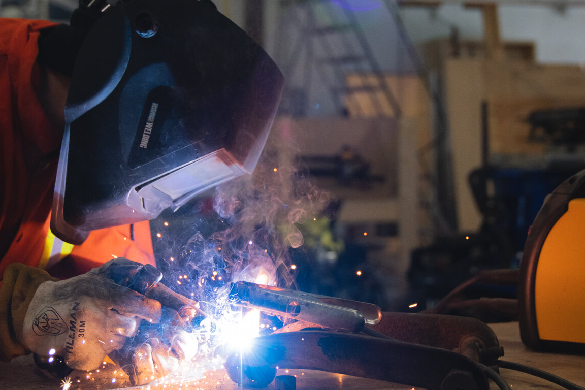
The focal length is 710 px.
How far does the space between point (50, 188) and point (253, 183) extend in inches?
23.1

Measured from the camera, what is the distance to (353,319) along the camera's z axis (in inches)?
42.7

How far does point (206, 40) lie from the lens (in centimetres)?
119

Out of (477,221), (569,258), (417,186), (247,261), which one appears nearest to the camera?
(569,258)

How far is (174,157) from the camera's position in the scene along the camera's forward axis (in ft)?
3.90

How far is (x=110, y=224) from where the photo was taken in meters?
1.29

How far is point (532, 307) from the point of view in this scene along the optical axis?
1.26 meters

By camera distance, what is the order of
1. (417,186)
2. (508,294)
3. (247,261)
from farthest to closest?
1. (417,186)
2. (508,294)
3. (247,261)

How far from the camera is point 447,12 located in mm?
10569

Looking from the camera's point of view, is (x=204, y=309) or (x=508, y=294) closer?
(x=204, y=309)

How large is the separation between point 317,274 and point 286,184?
7.32 ft

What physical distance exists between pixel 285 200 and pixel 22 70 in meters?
0.82

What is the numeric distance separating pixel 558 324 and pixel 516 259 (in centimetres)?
313

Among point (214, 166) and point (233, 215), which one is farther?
point (233, 215)

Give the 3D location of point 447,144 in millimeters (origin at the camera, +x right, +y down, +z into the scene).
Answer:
(2057, -664, 9351)

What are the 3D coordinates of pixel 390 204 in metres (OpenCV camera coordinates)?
(0.76, 0.07, 5.45)

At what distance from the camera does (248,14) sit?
14.1ft

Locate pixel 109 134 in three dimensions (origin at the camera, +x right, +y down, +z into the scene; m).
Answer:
(-0.29, -0.10, 1.18)

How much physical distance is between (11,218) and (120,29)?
18.3 inches

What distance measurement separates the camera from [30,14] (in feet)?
27.0

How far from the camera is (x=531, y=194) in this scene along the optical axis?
4820mm

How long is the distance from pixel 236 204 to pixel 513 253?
293cm

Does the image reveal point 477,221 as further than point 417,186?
Yes
